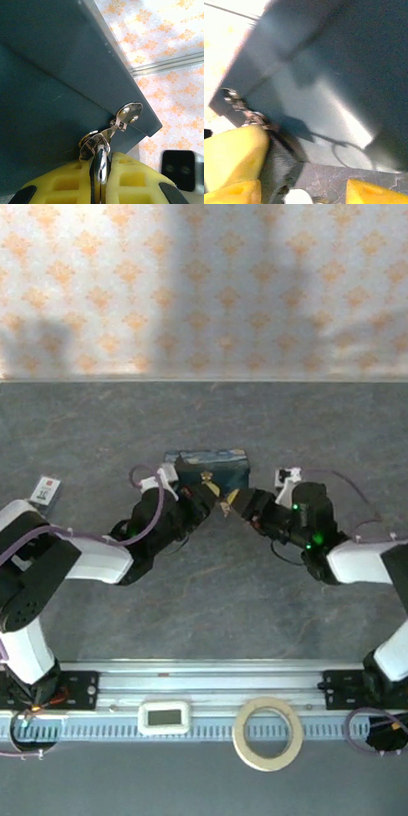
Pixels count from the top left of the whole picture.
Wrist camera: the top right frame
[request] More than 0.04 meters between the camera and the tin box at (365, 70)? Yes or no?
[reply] yes
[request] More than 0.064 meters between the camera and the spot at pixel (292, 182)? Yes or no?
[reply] yes
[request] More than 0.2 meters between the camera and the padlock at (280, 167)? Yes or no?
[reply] no
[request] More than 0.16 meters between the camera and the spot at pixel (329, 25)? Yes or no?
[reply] no
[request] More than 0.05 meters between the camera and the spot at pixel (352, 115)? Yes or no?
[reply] yes
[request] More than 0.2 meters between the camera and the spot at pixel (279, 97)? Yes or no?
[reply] no
